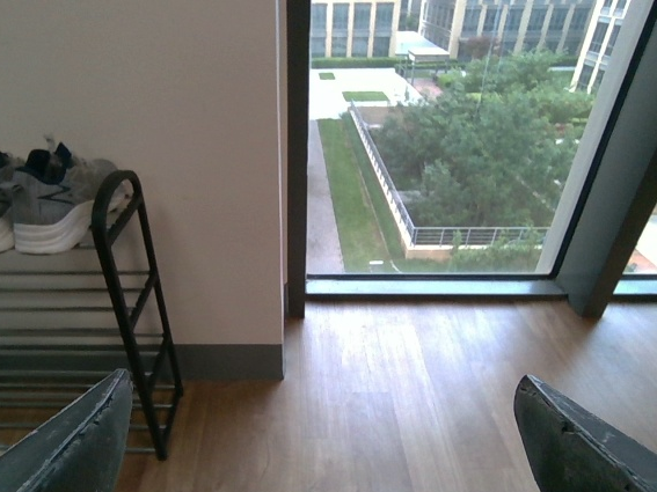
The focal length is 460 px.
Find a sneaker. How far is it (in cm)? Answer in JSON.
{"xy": [56, 188], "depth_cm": 62.6}
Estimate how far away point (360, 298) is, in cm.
138.7
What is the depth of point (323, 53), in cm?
102.8
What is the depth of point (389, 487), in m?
0.892
